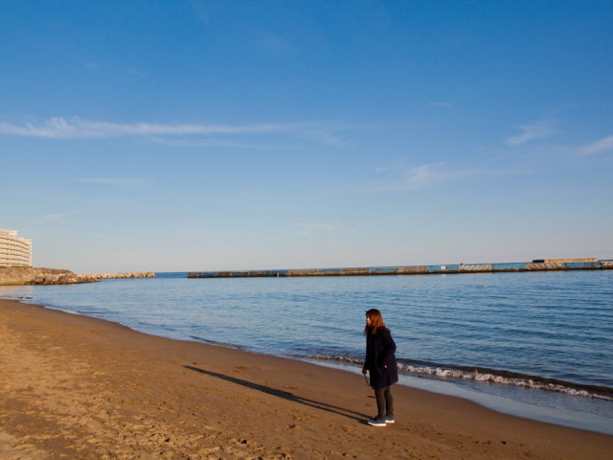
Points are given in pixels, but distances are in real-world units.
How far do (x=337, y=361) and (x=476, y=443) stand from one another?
7.76 meters

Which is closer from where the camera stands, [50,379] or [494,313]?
[50,379]

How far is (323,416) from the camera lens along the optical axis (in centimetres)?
784

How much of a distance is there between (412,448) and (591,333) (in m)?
14.9

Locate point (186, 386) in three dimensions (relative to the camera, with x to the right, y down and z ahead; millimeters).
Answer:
(-2642, 3447, 9397)

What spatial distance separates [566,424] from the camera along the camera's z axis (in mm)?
8025

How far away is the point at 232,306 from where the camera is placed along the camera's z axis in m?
35.6

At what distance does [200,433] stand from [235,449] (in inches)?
32.5

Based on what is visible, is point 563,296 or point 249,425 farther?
point 563,296

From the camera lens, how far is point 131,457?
520 centimetres

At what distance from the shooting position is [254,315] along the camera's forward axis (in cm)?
2791

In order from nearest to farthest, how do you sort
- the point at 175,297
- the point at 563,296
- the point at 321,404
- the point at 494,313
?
the point at 321,404
the point at 494,313
the point at 563,296
the point at 175,297

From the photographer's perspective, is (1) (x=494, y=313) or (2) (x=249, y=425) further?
(1) (x=494, y=313)

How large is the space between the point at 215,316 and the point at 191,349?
1228 cm

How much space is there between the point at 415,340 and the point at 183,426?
12557mm

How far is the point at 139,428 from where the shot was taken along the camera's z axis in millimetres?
6251

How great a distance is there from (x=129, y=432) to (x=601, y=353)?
14.4 meters

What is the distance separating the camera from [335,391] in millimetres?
10193

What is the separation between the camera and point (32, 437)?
18.5ft

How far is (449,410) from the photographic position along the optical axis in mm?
8844

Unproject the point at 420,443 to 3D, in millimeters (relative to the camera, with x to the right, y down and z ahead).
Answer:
(1758, 3283, 6623)

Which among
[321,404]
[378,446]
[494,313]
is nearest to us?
[378,446]

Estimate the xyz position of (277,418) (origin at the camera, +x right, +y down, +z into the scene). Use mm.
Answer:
(-507, 3259, 7414)
